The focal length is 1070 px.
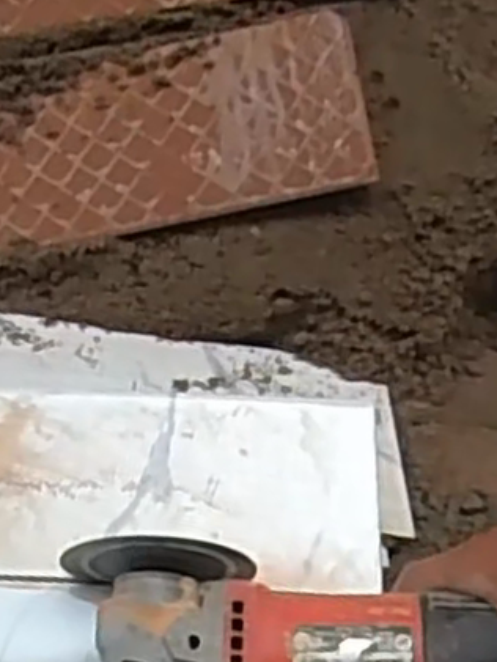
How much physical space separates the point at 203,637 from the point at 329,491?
0.134m

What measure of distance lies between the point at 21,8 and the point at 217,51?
0.147 m

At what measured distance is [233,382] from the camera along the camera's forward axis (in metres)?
0.763

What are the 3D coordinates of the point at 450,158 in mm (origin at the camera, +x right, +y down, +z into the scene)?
(144, -123, 783)

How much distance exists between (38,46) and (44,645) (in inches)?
17.56

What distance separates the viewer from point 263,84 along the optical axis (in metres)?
0.769

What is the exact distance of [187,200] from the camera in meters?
0.763

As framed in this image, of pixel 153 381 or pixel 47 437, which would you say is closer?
pixel 47 437

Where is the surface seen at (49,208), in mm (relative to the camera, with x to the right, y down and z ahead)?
(-144, -89, 772)

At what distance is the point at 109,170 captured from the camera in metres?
0.770

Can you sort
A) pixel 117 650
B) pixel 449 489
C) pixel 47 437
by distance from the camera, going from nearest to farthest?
pixel 117 650 → pixel 47 437 → pixel 449 489

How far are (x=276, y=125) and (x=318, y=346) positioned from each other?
0.162 meters

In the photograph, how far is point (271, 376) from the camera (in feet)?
2.549

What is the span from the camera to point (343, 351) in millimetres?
789

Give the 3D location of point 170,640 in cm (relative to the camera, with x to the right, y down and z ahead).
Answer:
(-3.5, 13.8, 47.0)

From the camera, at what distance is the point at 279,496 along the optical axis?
56.9 cm

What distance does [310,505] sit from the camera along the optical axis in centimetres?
56.8

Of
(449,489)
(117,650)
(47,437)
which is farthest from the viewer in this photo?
(449,489)

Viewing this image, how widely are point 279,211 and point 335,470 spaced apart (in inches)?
9.81

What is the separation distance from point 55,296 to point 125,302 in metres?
0.050

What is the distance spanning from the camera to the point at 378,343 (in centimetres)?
78.6

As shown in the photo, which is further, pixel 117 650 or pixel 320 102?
pixel 320 102
